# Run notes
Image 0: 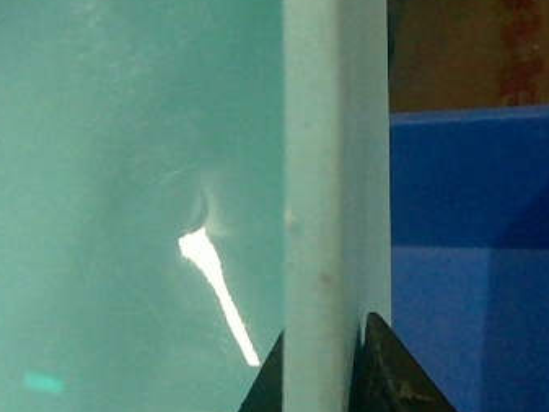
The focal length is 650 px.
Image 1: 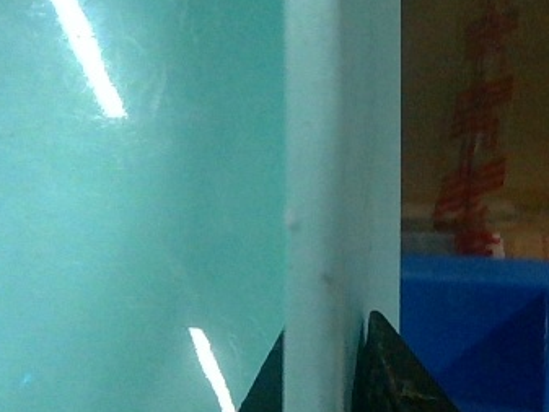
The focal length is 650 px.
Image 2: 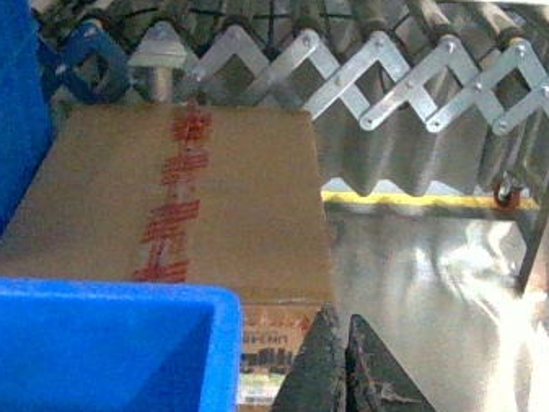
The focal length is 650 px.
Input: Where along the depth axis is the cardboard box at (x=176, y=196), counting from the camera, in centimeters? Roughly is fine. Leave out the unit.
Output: 84
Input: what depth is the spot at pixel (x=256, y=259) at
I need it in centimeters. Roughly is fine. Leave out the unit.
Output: 76
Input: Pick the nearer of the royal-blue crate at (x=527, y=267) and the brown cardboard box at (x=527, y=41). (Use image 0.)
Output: royal-blue crate
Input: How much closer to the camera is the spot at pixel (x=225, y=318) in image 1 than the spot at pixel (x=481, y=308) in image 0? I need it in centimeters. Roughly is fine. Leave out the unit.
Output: 51
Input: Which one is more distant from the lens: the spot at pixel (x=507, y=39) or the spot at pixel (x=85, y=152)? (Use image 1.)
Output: spot at pixel (x=507, y=39)
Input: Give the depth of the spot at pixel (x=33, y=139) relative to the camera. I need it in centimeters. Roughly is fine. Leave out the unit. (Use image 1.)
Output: 17
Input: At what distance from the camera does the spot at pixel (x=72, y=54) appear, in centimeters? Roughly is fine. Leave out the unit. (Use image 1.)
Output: 16
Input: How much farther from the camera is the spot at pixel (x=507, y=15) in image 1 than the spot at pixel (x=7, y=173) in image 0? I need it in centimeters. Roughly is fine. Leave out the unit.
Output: 58
